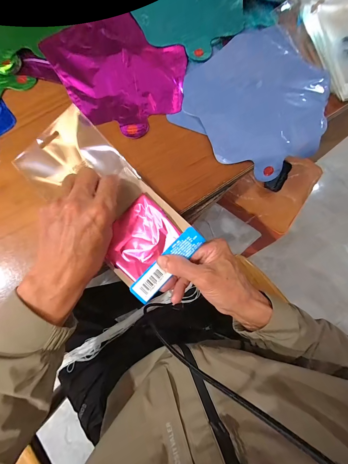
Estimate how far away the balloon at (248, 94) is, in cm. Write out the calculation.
Edge pixels: (198, 63), (312, 156)
Actual span ≈ 23.7 cm
Apparent span = √((312 - 198)² + (156 - 63)²) = 147 px
Focal length ≈ 230 px
Depth = focal length · actual span / apparent span = 230 · 23.7 / 147 = 37.1 cm
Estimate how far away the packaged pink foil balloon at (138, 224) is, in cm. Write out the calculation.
Edge pixels: (41, 134), (157, 257)
Actual span ≈ 22.7 cm
Apparent span = √((157 - 41)² + (257 - 134)²) = 169 px
Depth = focal length · actual span / apparent span = 230 · 22.7 / 169 = 30.9 cm
